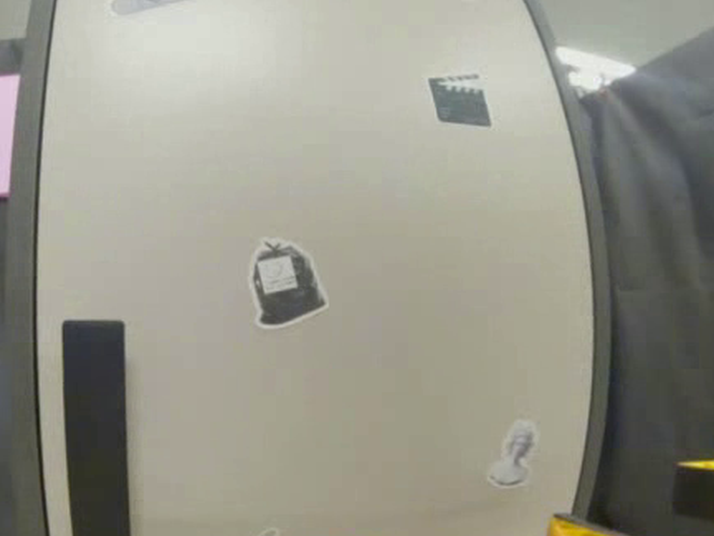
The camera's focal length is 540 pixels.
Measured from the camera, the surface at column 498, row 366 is 34.3 centimeters away.
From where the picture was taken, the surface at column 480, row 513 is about 32.9 centimeters away.
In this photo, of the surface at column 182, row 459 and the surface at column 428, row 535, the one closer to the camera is the surface at column 182, row 459.
